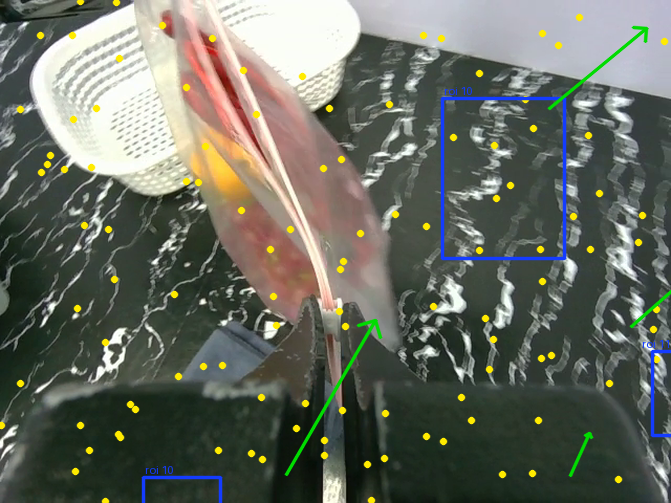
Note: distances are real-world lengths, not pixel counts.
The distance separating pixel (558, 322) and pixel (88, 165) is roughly 49.4 cm.
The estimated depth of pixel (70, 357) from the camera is 41.3 cm.
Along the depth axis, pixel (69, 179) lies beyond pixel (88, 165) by 10.2 cm.
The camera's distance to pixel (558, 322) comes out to 40.9 cm.
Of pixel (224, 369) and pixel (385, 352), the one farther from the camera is pixel (224, 369).
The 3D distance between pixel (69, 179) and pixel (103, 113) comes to 9.7 cm.
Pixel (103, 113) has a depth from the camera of 52.9 cm.
